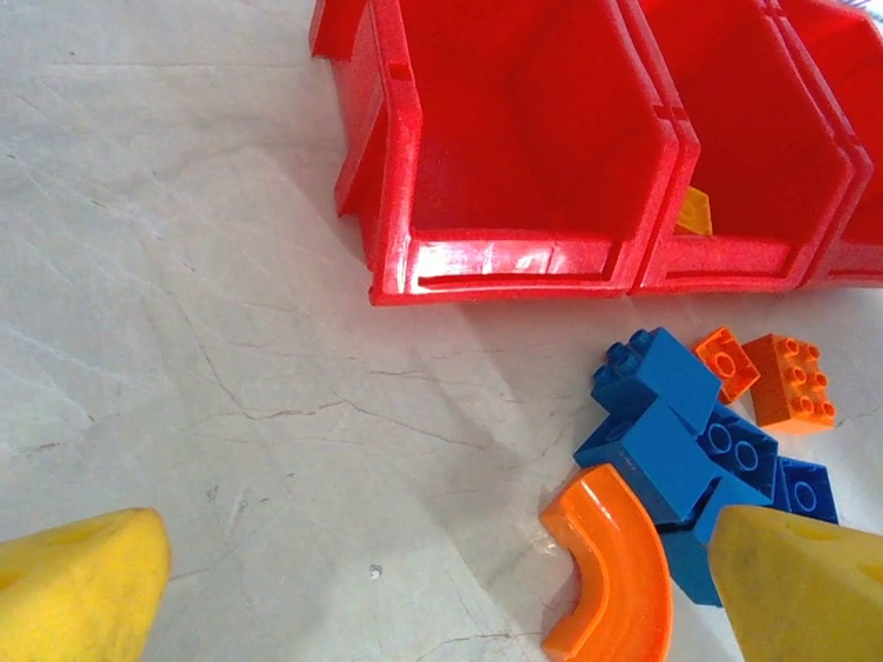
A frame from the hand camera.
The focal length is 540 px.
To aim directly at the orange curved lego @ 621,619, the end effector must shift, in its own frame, down.
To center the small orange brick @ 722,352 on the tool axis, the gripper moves 14.8 centimeters right and 5.8 centimeters down.
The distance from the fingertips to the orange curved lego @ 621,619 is 14.3 centimeters.
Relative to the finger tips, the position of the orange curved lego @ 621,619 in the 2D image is lower.
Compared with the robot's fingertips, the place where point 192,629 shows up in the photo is lower.
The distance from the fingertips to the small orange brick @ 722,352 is 23.6 centimeters.
